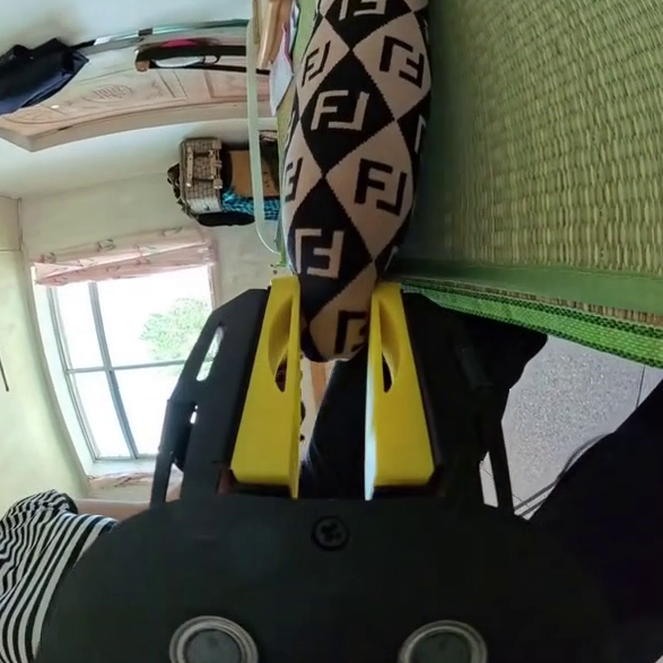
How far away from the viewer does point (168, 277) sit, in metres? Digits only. 3.333
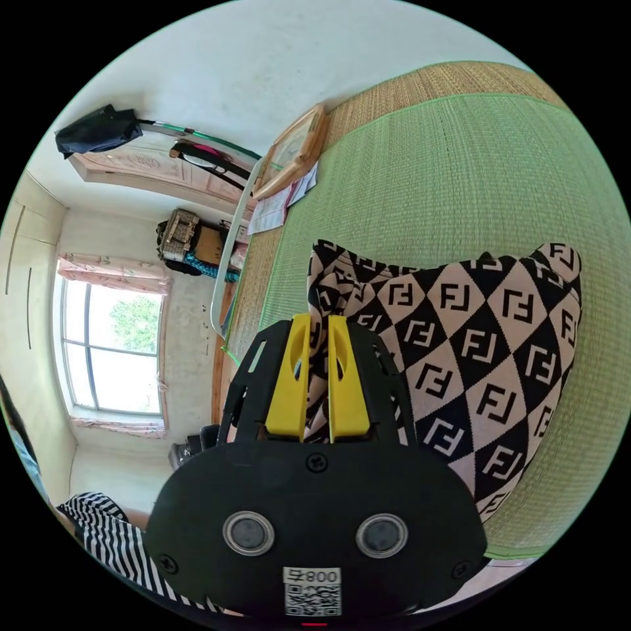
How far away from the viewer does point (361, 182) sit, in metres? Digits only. 0.374
